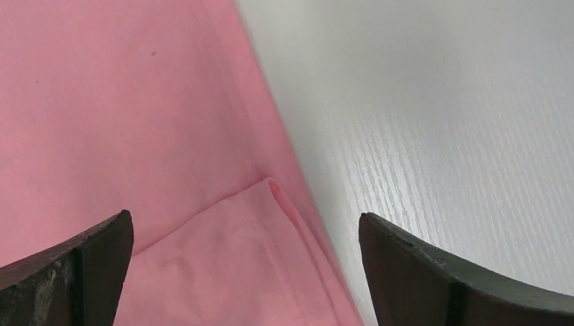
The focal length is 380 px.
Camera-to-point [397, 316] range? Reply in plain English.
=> The camera is separated from point [397, 316] by 11.3 centimeters.
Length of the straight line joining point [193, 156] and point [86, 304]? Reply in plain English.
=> Between point [193, 156] and point [86, 304], the distance is 12.7 centimeters.
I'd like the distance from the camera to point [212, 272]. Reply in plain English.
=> In camera coordinates, point [212, 272] has a depth of 21.9 centimeters.
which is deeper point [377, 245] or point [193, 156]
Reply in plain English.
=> Of point [377, 245] and point [193, 156], the one farther from the camera is point [193, 156].
